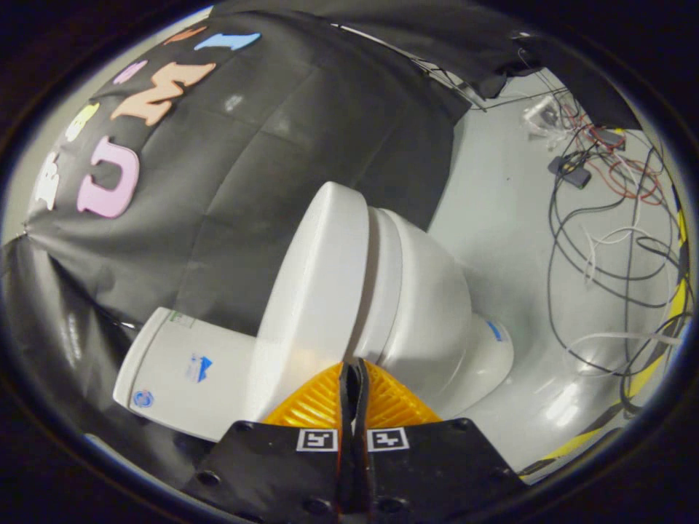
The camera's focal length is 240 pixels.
Which is further into the scene, the toilet lid @ (313, 291) or the spot at pixel (188, 327)? -> the spot at pixel (188, 327)
the floor @ (502, 211) further from lens than the tank @ (189, 371) -> yes
Is the spot at pixel (389, 132) set back farther from the camera than the spot at pixel (547, 200)? -> yes
